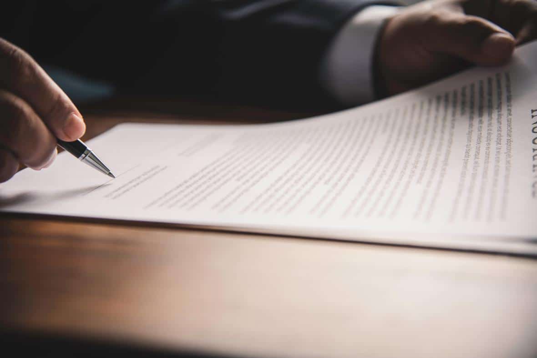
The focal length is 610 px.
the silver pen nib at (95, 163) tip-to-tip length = 27 millimeters
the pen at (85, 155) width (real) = 10 millimeters
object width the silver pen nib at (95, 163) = 8 millimeters
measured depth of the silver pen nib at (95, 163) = 418 millimeters
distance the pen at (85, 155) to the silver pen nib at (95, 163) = 9 millimeters
